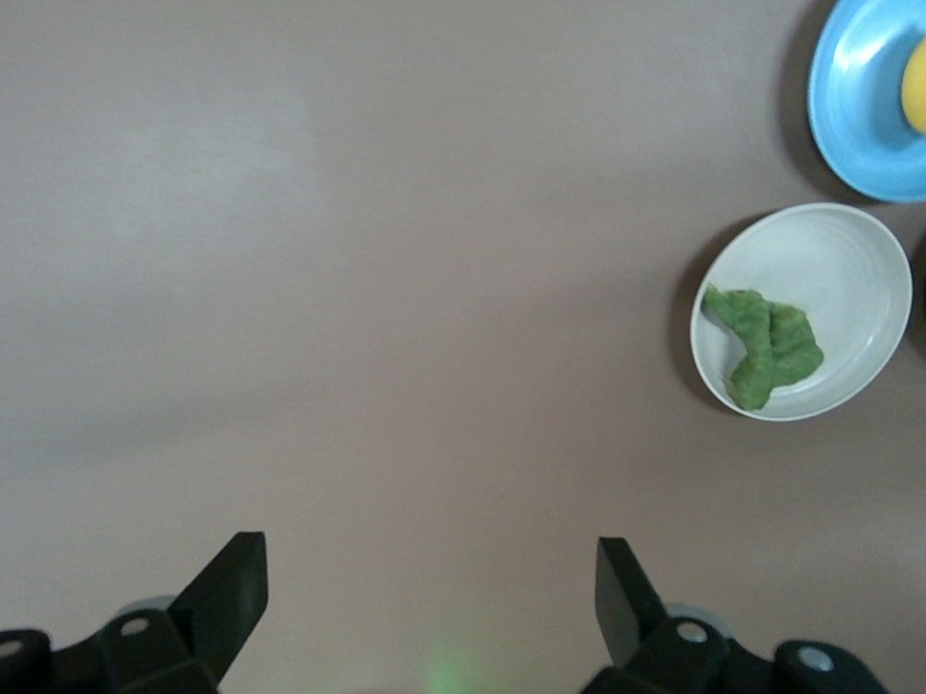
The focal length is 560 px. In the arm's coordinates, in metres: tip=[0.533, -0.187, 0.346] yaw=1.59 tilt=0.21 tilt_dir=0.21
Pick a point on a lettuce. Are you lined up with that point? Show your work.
Lettuce: pixel (764, 344)
Going straight down, the gripper lands at: (439, 311)
Offset right in the picture ≈ 0.284 m
Offset up in the picture ≈ -0.029 m
Picture right, in the arm's axes = (cos(yaw), sin(yaw)) = (cos(1.59), sin(1.59)) = (-0.019, 1.000)
Picture up, in the arm's axes = (-sin(yaw), cos(yaw)) = (-1.000, -0.019)
Move = offset right * picture right + offset up * picture up = 0.284 * (-0.019, 1.000) + (-0.029) * (-1.000, -0.019) = (0.024, 0.285) m
Target = tip + move = (0.533, -0.187) + (0.024, 0.285) = (0.557, 0.098) m
Distance to move = sqrt(0.024^2 + 0.285^2) = 0.286 m
Lined up (within 0.02 m)? 0.286 >= 0.02, so no
